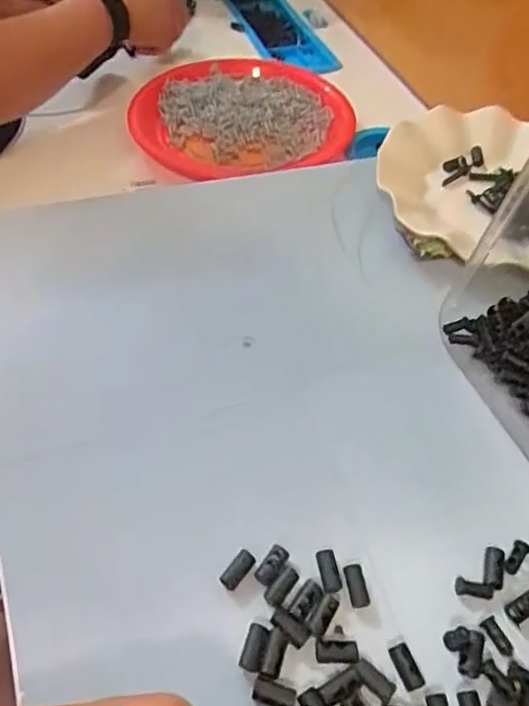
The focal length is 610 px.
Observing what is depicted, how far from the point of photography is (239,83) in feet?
2.164

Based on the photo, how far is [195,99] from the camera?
2.110 feet

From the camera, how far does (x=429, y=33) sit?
0.997 metres

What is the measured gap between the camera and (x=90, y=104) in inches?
25.72

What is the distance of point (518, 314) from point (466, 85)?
921 millimetres

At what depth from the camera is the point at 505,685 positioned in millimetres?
275

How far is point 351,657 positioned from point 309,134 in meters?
0.502

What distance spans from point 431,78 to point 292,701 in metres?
1.087

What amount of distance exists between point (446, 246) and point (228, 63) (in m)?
0.392

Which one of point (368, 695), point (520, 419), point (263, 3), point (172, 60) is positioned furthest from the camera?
point (263, 3)

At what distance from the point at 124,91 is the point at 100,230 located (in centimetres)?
33.8

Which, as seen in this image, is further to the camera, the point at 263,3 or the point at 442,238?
the point at 263,3

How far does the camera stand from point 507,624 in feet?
0.950

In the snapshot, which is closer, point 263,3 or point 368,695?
point 368,695

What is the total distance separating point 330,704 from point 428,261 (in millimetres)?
280

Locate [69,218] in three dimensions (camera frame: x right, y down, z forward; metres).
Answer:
(-0.143, -0.100, 0.436)

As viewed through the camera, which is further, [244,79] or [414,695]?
[244,79]

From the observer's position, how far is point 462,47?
1046 millimetres

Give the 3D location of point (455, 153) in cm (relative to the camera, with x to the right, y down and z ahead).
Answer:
(15.4, -16.2, 49.0)

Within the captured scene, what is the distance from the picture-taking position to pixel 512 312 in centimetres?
37.1

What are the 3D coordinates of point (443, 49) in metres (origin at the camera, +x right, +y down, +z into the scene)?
(0.312, -0.528, 1.042)

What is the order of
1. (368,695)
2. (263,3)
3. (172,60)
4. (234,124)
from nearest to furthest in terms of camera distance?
(368,695) < (234,124) < (172,60) < (263,3)

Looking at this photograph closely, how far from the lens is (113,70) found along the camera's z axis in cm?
69.6
